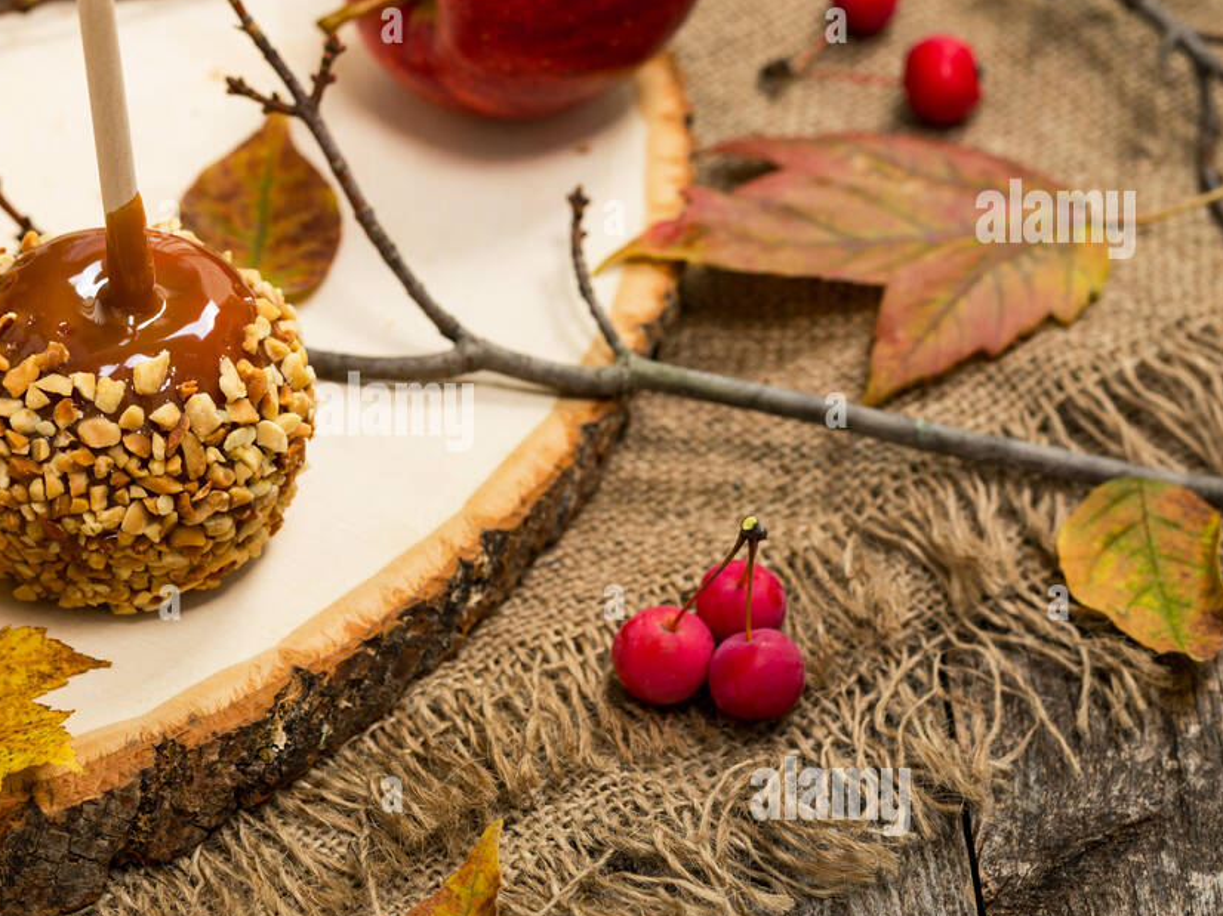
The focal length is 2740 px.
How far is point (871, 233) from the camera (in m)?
0.614
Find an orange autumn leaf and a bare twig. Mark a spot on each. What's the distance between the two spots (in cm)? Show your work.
Orange autumn leaf: at (896, 244), depth ≈ 61.3 cm
Bare twig: at (625, 361), depth ≈ 57.4 cm
Gap across the image ≈ 7.0 cm
Depth gap = 61.3 - 57.4 = 3.9 cm
Straight-line distance = √(gap across the image² + depth gap²) = √(7.0² + 3.9²) = 8.0 cm
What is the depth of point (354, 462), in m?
0.557
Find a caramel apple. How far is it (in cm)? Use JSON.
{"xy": [116, 394], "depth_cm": 48.9}
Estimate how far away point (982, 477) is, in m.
0.592
